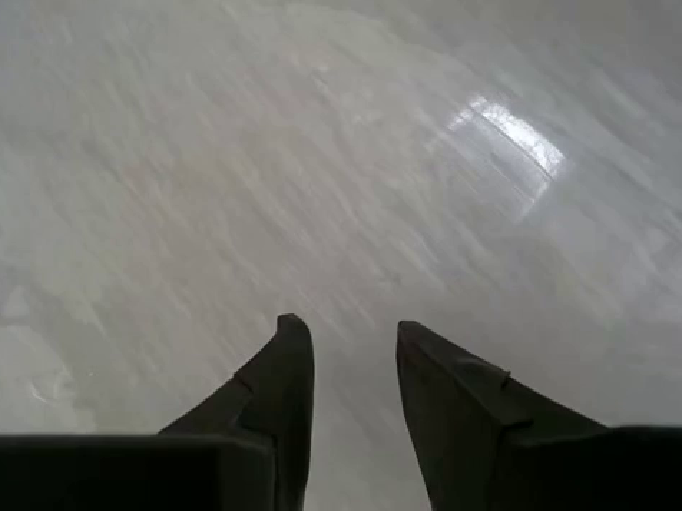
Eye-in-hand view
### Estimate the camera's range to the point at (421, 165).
About 14.5 cm

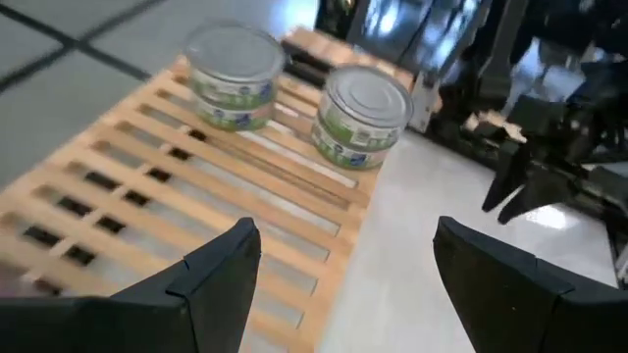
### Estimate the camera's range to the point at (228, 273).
About 7.6 cm

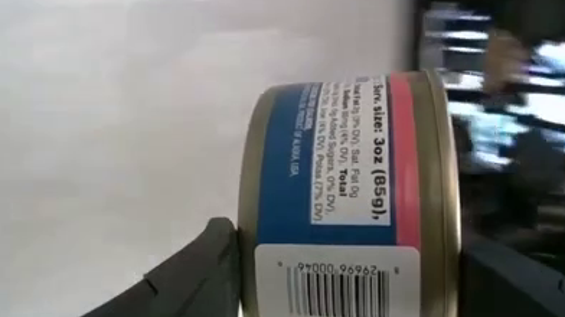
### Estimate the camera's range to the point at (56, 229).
About 17.4 cm

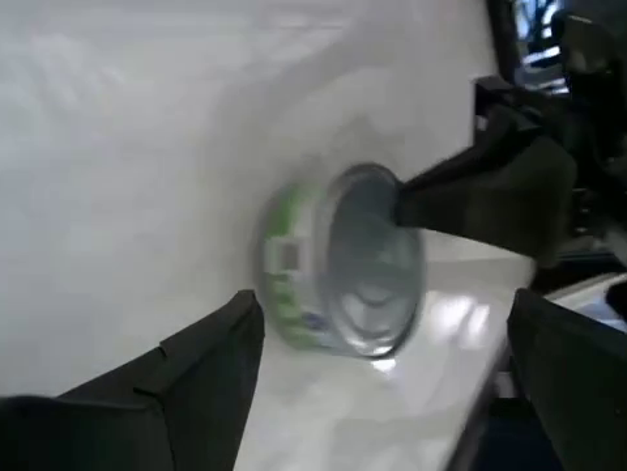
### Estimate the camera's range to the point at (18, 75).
About 12.0 cm

